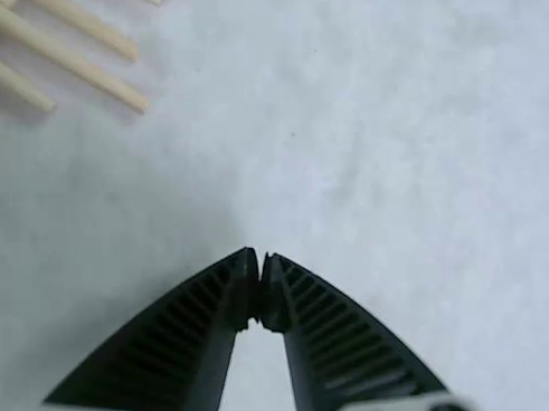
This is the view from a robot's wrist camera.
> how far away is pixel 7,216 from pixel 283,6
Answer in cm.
Around 9.4 centimeters
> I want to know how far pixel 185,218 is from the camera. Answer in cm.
Around 13.8 centimeters
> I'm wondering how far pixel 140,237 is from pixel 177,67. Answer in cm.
Around 4.7 centimeters
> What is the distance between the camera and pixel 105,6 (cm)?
Around 13.6 centimeters
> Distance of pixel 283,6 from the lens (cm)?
Around 14.6 centimeters
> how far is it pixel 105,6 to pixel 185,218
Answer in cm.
Around 6.1 centimeters
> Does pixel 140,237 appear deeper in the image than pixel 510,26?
No
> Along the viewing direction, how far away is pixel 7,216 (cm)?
Around 13.0 centimeters
